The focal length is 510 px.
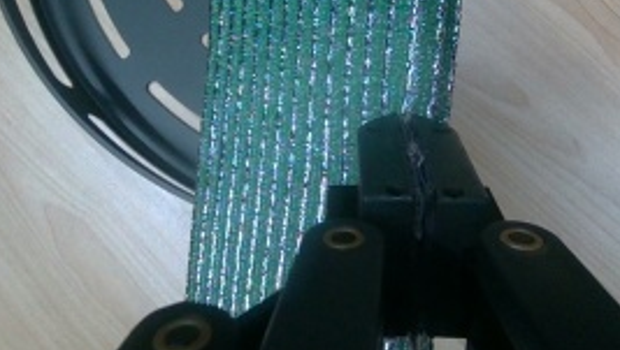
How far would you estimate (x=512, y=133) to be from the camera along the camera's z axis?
0.25 metres

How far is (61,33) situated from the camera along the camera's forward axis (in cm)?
29.5

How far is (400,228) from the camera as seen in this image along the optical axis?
8.0 cm

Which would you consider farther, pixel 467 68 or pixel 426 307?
pixel 467 68

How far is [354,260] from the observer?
0.228ft

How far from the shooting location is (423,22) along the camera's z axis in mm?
111

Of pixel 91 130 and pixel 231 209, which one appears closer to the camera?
pixel 231 209

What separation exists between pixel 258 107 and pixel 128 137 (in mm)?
149

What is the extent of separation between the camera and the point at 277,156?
0.15m

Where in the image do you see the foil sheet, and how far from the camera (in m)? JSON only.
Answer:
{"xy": [326, 56], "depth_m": 0.134}

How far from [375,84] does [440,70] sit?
0.02 metres

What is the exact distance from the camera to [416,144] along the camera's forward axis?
0.324ft

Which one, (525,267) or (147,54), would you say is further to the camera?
(147,54)

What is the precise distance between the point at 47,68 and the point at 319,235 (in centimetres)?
23.9

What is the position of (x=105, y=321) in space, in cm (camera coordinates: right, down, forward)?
(-10.8, 7.8, 28.6)

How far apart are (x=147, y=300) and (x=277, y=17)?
0.19 meters

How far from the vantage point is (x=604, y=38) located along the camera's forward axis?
248 mm

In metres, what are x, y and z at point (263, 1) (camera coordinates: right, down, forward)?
(-0.014, -0.054, 0.155)
